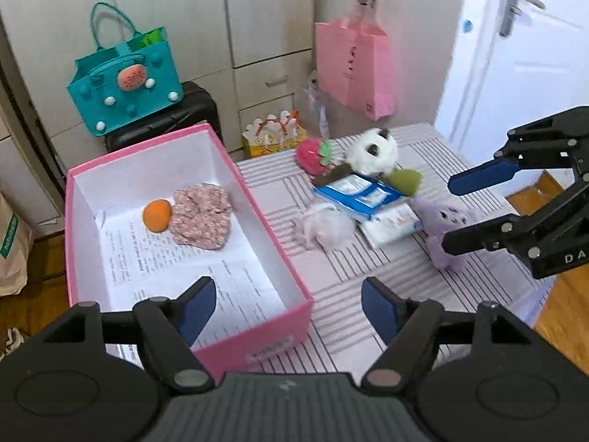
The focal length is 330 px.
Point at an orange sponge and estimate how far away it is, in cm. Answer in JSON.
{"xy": [158, 213], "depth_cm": 41.3}
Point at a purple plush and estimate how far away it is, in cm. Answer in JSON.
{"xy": [444, 217], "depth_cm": 41.1}
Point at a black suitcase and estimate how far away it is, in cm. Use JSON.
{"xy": [197, 107], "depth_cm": 93.0}
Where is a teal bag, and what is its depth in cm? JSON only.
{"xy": [121, 83], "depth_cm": 73.1}
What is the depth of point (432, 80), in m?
0.75
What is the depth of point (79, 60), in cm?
76.1
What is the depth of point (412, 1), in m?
0.70
